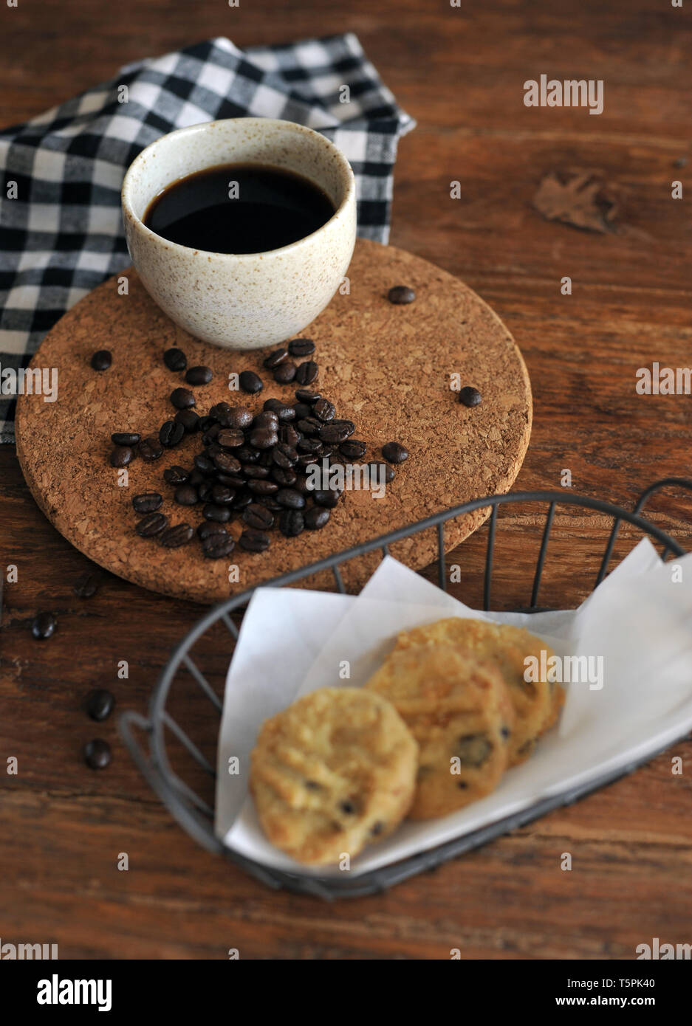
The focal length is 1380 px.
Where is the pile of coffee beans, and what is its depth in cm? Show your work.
Location: (247, 458)
Opposite edges: (133, 501), (350, 421)
Apparent size = sqrt((350 - 133)**2 + (501 - 421)**2) = 231 px
True size ~ 8.8 cm
Distance = focal length * true size / apparent size = 1380 * 8.8 / 231 = 52.6 cm
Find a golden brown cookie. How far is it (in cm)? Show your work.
Location: (450, 723)
Opposite edges: (427, 646), (470, 801)
Apparent size = sqrt((470 - 427)**2 + (801 - 646)**2) = 161 px
True size ~ 5.0 cm
Distance = focal length * true size / apparent size = 1380 * 5.0 / 161 = 42.9 cm
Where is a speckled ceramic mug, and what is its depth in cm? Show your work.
Location: (241, 278)
Opposite edges: (227, 120), (255, 348)
Apparent size = sqrt((255 - 227)**2 + (348 - 120)**2) = 230 px
True size ~ 9.1 cm
Distance = focal length * true size / apparent size = 1380 * 9.1 / 230 = 54.6 cm
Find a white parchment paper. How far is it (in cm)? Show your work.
Location: (408, 600)
Opposite edges: (224, 715), (688, 658)
Apparent size = sqrt((688 - 224)**2 + (715 - 658)**2) = 467 px
True size ~ 15.2 cm
Distance = focal length * true size / apparent size = 1380 * 15.2 / 467 = 44.9 cm
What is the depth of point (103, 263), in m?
0.633
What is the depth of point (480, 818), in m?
0.412
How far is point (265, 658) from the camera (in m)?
0.460
